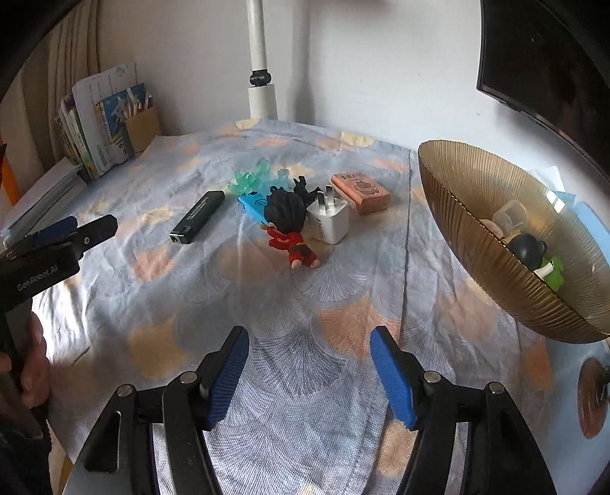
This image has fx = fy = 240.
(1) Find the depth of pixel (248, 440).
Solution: 3.9 inches.
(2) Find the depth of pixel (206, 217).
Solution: 8.9 inches.
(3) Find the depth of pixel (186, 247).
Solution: 8.0 inches.
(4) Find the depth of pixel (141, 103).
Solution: 14.4 inches.
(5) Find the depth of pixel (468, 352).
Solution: 5.0 inches.
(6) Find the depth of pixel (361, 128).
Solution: 14.9 inches.
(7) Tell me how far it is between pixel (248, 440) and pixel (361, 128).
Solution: 18.7 inches.
